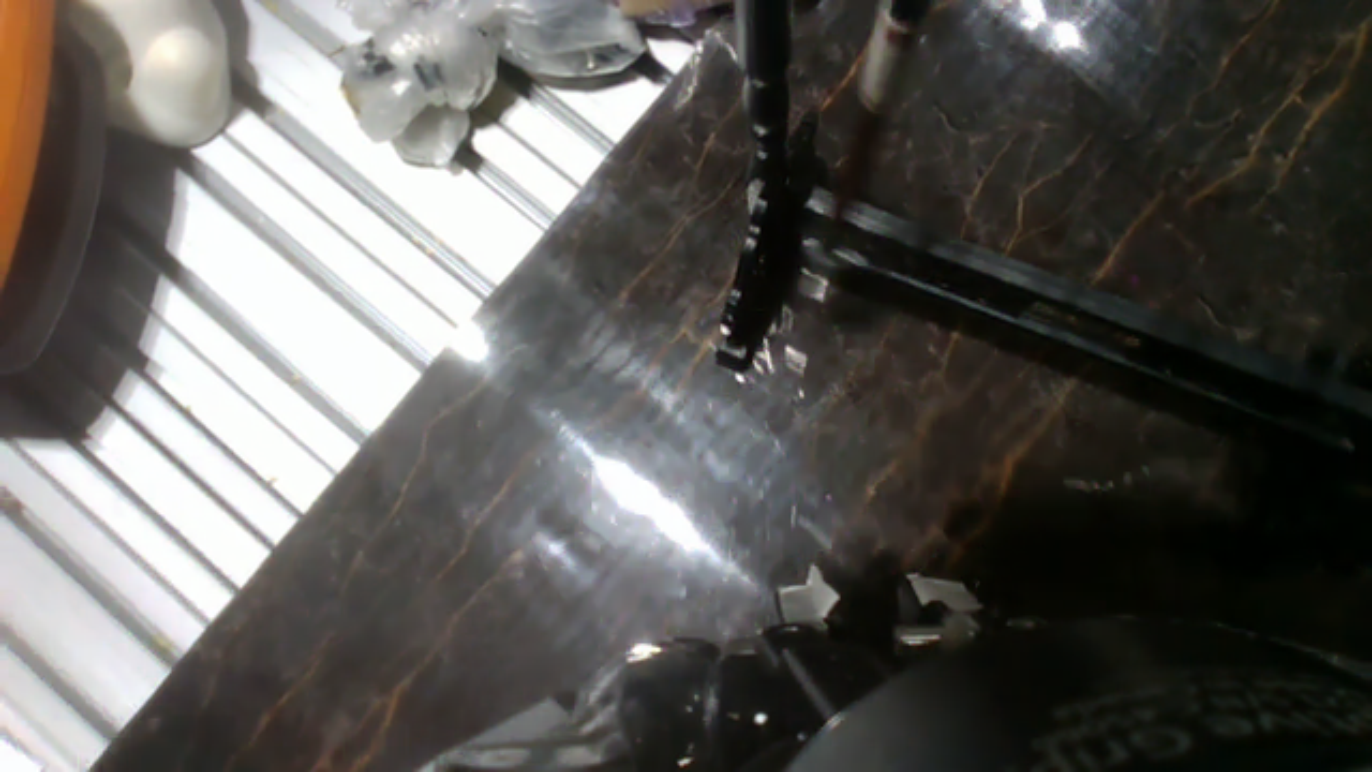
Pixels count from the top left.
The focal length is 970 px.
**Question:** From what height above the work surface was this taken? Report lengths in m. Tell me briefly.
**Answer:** The camera is at 0.445 m.

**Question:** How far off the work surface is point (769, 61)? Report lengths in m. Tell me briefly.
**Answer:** Its height is 0.219 m.

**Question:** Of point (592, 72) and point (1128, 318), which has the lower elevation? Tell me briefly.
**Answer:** Point (592, 72) is lower.

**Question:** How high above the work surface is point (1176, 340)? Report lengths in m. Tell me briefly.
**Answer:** Its height is 0.122 m.

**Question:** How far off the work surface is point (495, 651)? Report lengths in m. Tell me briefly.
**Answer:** Its height is 0.000 m.

